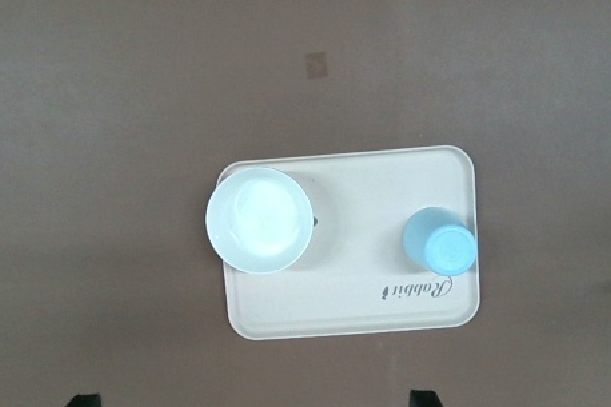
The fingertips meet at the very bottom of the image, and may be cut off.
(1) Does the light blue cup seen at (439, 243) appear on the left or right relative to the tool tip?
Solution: Right.
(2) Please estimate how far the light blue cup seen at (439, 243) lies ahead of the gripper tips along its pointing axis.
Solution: 371 millimetres.
